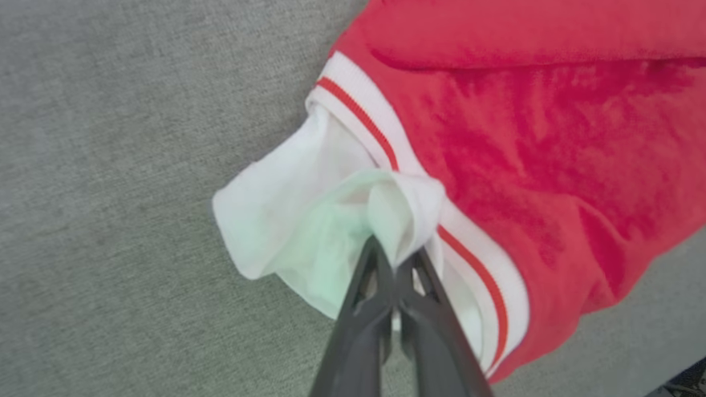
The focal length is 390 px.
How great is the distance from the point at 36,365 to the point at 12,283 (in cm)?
3.0

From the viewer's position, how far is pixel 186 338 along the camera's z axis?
15.5 centimetres

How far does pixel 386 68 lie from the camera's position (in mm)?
149

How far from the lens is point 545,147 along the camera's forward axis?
0.537 feet

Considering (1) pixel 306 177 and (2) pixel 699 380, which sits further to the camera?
(2) pixel 699 380

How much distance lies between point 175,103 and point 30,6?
56mm

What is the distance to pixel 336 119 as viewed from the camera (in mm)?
142

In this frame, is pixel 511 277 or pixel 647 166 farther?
pixel 647 166

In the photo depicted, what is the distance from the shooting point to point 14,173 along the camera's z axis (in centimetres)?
14.8

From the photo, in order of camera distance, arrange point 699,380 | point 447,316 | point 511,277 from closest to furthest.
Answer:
point 447,316
point 511,277
point 699,380

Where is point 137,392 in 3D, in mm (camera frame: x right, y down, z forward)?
(-79, 71, 154)

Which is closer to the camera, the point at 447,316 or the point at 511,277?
the point at 447,316

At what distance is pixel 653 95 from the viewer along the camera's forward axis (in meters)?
0.168

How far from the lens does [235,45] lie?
0.512 ft

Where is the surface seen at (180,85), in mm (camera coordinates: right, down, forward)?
(-65, -43, 154)

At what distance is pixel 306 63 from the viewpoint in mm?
161

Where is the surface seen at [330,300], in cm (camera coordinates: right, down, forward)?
(-0.7, 3.3, 12.9)

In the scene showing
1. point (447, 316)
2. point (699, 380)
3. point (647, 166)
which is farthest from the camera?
point (699, 380)

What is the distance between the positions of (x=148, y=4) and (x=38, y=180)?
0.075m

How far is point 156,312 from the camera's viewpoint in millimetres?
154

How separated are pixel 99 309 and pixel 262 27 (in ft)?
0.395

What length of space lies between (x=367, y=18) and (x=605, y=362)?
203mm

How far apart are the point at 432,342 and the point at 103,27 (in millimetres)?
156
